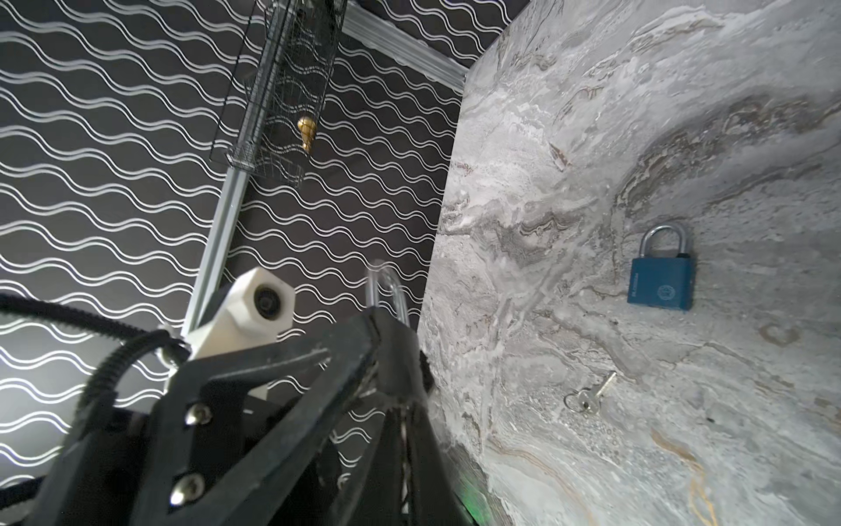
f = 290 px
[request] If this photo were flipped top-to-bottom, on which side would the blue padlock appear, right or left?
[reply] right
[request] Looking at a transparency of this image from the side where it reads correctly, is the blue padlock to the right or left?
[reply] right
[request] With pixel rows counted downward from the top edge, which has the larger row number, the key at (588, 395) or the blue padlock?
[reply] the key
